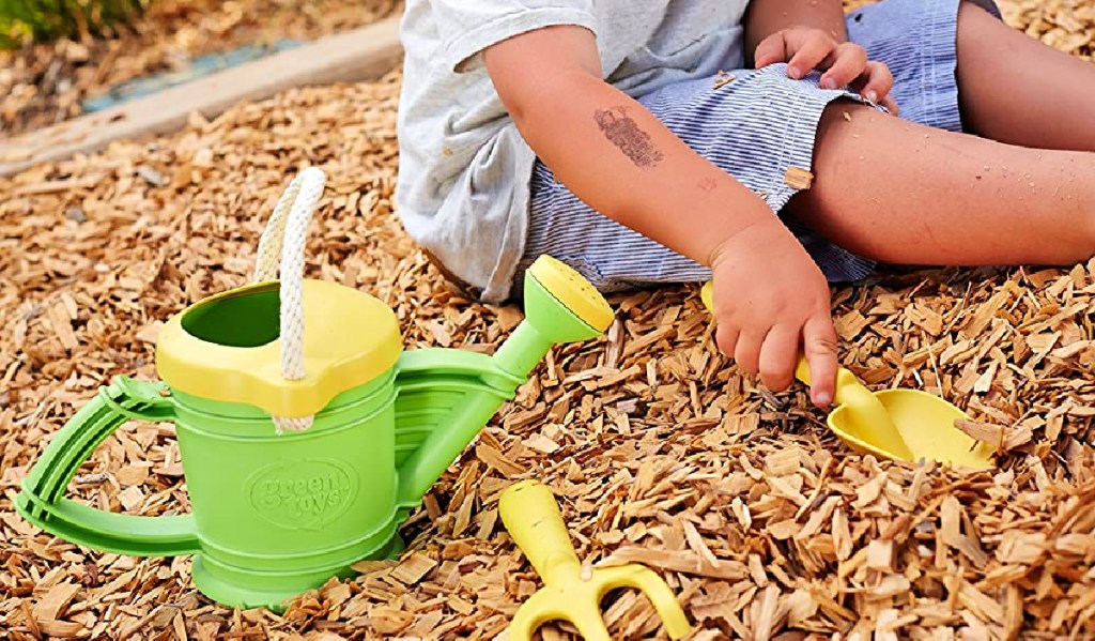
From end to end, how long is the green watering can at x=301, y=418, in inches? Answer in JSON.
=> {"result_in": 10.9}
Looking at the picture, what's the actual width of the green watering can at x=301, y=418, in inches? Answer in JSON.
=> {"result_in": 5.4}
